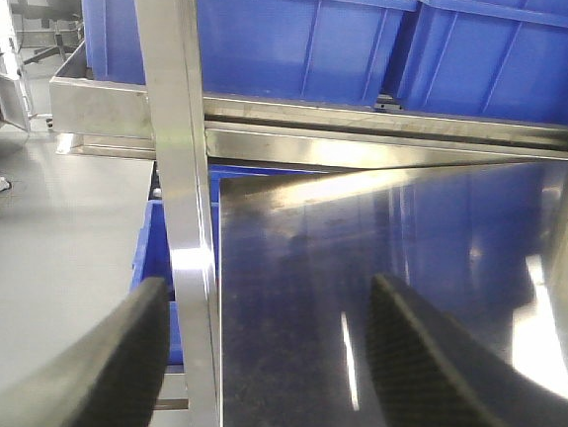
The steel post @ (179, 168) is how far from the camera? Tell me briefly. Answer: Somewhere near 0.633 meters.
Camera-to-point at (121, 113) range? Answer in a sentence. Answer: It's roughly 0.633 meters from the lens.
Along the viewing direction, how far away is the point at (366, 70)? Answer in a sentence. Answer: The point at (366, 70) sits about 0.756 meters away.
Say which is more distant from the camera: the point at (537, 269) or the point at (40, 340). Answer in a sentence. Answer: The point at (40, 340) is further.
